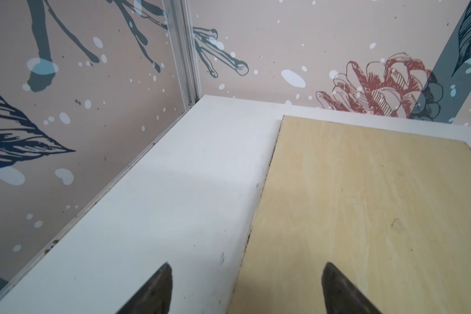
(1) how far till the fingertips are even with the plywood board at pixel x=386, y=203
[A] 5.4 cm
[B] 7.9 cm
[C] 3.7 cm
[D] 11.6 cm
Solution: [D] 11.6 cm
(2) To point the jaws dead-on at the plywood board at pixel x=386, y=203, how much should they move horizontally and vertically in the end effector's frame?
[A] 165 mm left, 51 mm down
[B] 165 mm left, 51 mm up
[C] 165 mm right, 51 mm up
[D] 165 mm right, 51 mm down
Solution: [D] 165 mm right, 51 mm down
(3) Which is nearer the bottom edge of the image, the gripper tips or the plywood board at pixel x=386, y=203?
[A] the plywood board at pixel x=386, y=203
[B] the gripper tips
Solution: [B] the gripper tips
